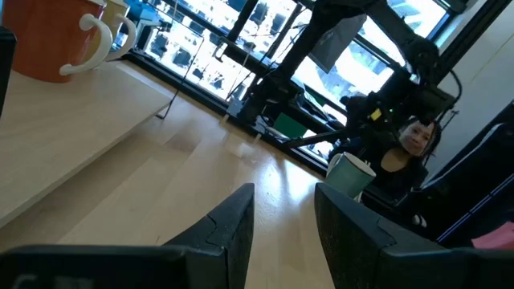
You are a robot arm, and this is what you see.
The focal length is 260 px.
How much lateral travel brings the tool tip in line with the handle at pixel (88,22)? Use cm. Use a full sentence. To line the gripper up with the handle at pixel (88,22), it needs to move 22.2 centimeters to the left.
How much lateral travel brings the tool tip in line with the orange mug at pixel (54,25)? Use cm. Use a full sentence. To line the gripper up with the orange mug at pixel (54,25), it needs to move 25.6 centimeters to the left.
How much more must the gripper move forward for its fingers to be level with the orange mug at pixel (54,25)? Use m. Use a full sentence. In the gripper's forward direction, the gap from the tips to the orange mug at pixel (54,25) measures 0.241 meters.
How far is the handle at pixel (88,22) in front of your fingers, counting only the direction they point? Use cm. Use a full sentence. Measured along the approach axis, the fingertips are short of the handle at pixel (88,22) by 25.4 centimeters.
